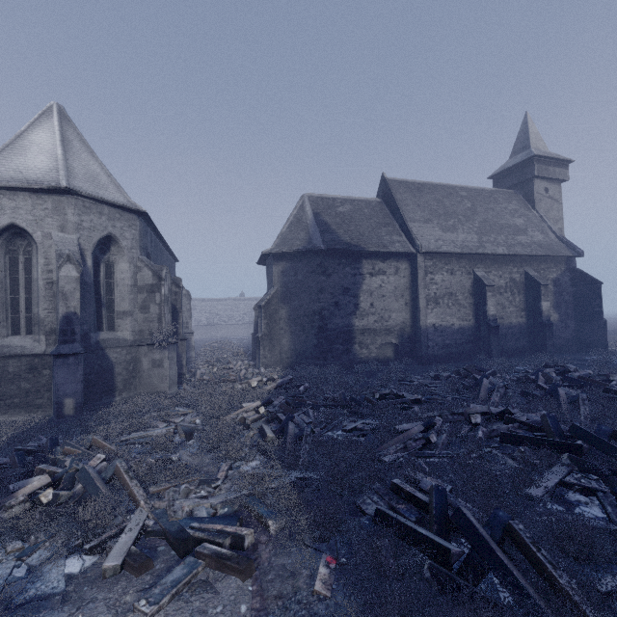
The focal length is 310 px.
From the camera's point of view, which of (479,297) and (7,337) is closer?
(7,337)

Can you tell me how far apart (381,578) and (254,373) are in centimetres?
1268

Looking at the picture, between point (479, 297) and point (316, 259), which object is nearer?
point (316, 259)

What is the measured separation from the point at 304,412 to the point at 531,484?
536cm

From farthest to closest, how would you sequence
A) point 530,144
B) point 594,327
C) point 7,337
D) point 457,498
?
point 530,144
point 594,327
point 7,337
point 457,498

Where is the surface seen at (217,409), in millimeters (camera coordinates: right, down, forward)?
(-2799, 3095, 9477)

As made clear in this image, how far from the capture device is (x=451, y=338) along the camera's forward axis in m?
19.3

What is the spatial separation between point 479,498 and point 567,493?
148cm

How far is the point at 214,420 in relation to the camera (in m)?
8.60

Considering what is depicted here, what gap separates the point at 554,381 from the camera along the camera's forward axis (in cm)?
1071

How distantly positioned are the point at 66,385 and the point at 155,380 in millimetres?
3211

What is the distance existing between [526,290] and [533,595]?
74.1 feet

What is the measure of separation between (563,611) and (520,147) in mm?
33265

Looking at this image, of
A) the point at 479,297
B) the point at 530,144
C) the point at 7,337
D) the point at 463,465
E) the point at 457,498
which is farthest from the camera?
the point at 530,144

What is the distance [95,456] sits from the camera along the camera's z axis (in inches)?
239

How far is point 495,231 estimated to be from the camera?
2200 cm

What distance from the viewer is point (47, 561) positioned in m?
3.82

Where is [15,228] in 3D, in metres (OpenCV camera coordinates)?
(-9.35, -2.57, 9.86)

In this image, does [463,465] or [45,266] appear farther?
[45,266]

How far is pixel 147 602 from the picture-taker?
10.5 feet

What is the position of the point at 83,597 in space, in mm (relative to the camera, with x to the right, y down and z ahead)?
(-2528, 3243, 3465)

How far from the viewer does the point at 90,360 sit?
10492 mm

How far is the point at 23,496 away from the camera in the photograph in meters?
4.63
